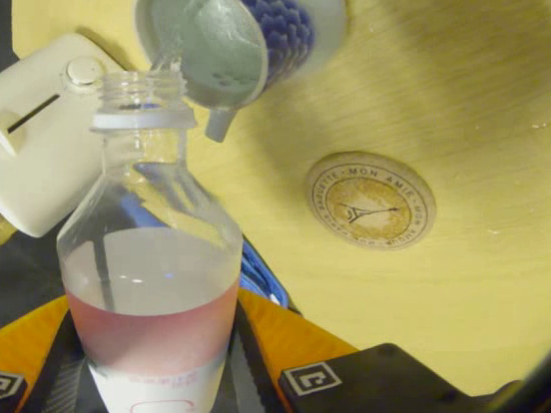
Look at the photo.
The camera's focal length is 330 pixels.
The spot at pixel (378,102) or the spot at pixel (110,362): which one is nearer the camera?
the spot at pixel (110,362)
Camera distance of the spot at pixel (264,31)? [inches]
4.1 in
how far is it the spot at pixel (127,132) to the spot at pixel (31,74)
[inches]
7.9 in
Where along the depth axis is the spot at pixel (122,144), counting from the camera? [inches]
3.3 in
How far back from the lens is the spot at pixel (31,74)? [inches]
7.0 in
